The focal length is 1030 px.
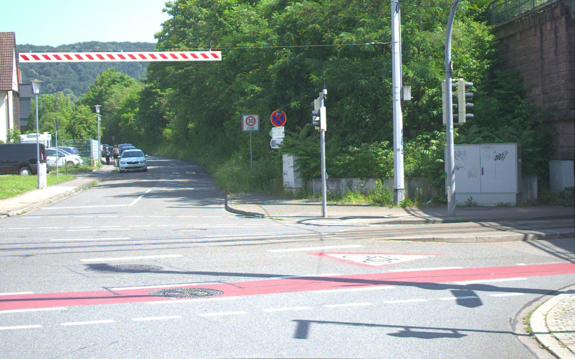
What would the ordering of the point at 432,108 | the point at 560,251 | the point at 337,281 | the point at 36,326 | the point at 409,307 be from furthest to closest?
the point at 432,108, the point at 560,251, the point at 337,281, the point at 409,307, the point at 36,326

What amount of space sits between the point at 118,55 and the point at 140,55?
1.89 feet

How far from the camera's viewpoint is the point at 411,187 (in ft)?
95.8

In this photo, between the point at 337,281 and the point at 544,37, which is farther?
the point at 544,37

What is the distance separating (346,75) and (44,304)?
2173 centimetres

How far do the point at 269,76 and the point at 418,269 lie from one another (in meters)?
23.2

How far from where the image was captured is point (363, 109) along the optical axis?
32.9m

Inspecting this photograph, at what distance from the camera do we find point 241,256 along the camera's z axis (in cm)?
1558

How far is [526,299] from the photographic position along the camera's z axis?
11672 millimetres

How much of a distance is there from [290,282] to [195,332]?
143 inches

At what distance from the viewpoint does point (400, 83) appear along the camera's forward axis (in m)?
33.2

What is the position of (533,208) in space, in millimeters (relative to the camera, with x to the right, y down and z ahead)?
(6757, 881, 27930)

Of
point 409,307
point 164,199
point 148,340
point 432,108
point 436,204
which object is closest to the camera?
point 148,340

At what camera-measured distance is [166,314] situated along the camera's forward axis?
34.1ft

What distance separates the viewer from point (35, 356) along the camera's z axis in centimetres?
810

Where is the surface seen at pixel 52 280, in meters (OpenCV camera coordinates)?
(-2.96, 1.32, 13.03)

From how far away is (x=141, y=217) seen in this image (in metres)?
27.4

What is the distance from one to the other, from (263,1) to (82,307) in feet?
114

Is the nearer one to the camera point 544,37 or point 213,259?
point 213,259

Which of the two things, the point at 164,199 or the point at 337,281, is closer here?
the point at 337,281

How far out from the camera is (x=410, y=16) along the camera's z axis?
3114 cm

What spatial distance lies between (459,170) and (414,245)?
9399mm

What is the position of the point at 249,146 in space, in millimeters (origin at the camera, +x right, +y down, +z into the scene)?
(-1951, -1561, 55220)
